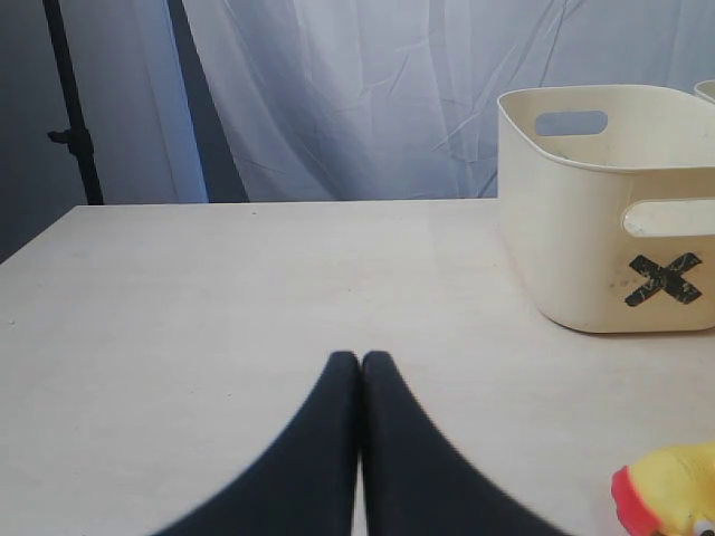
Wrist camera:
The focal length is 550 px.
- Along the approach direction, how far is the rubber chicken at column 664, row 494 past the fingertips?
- I'd say 11.6 cm.
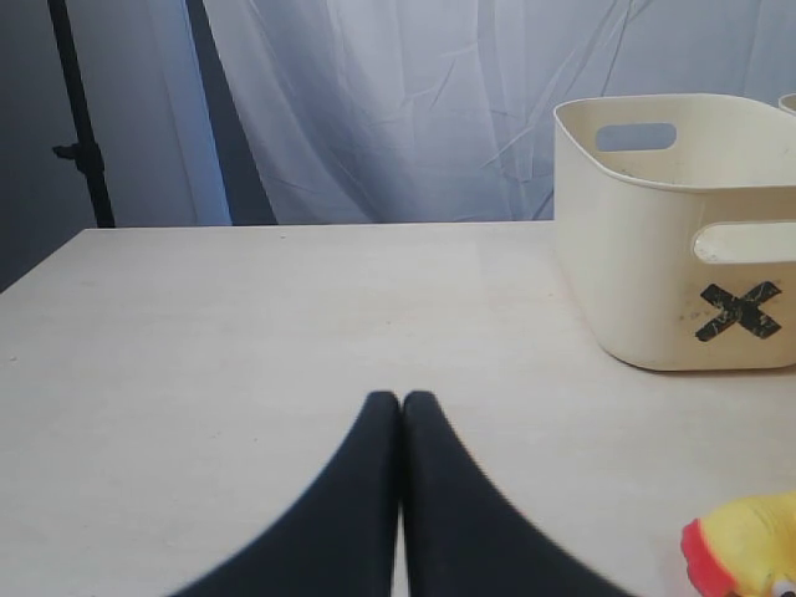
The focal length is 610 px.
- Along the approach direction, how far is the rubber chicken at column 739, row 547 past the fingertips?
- I'd say 11.7 cm.
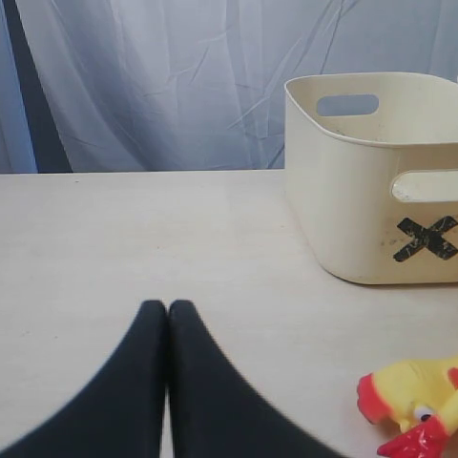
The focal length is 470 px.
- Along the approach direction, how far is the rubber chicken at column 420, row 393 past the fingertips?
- I'd say 13.1 cm.
